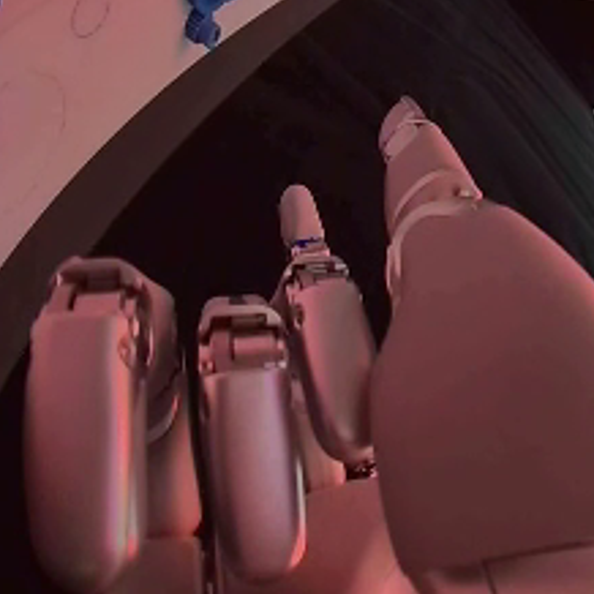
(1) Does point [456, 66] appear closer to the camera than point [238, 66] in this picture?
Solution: no
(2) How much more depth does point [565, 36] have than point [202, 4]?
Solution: ~154 cm
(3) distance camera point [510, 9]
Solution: ~184 cm
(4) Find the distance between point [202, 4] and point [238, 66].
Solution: ~18 cm
